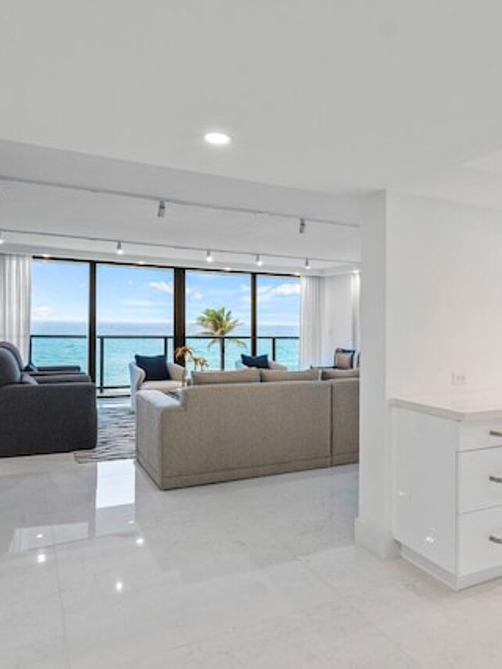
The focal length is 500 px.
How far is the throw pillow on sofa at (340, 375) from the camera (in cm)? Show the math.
Edge pixels: (321, 374), (359, 373)
True size ≈ 37.4 cm
Size in pixels = √((359 − 321)² + (374 − 373)²) = 38 px
Depth = focal length × true size / size in pixels = 500 × 37.4 / 38 = 492.1 cm
